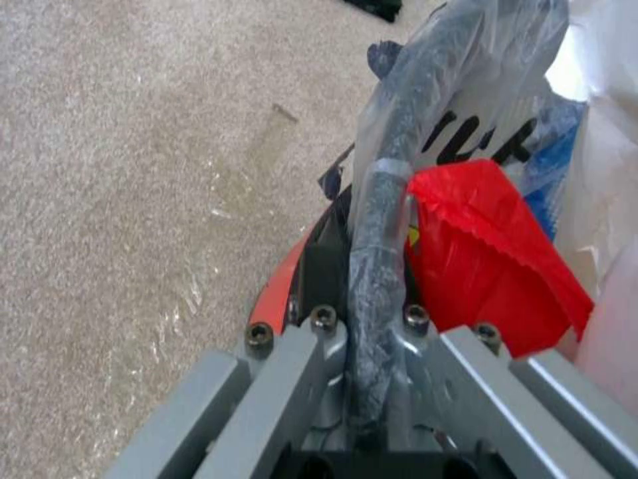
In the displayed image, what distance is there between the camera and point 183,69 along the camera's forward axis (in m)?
0.465

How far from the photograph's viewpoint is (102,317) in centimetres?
32.0

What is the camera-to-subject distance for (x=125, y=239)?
0.354 m

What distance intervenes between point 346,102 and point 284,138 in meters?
0.139

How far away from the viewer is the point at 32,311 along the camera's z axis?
302 mm

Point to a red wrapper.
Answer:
[492,259]

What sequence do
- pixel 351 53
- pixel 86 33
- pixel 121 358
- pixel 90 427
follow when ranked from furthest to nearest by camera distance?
pixel 351 53, pixel 86 33, pixel 121 358, pixel 90 427

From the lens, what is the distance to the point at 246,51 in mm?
521

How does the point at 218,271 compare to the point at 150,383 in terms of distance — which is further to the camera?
the point at 218,271

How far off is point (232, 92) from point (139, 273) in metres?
0.241

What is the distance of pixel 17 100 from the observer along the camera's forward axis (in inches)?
14.54

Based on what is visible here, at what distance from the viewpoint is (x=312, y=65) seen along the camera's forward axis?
56.3 centimetres

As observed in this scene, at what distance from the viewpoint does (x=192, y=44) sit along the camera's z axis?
0.488 metres

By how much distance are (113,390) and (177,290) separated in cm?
9.1

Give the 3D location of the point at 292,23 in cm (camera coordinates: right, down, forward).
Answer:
(-4.8, -29.2, 58.6)

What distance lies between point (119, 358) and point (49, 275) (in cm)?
9.4

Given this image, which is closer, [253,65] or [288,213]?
[288,213]

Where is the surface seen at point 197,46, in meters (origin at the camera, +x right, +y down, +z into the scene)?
(-0.186, -0.219, 0.490)
